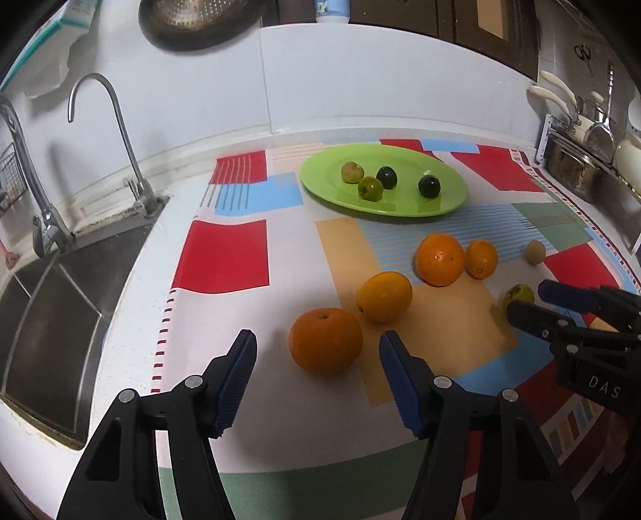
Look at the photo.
camera to the orange near [325, 345] distance pls
In millimeters, please. Around 120 millimeters.
What's the spatial distance between the orange near [325, 345] and the point at [281, 342]? In millimeters, please. Around 46 millimeters.
is the point at [234, 126] more distant from the lens than the point at [349, 262]
Answer yes or no. Yes.
Depth to the point at [286, 109], please. In millimeters, please. Around 349 millimeters.
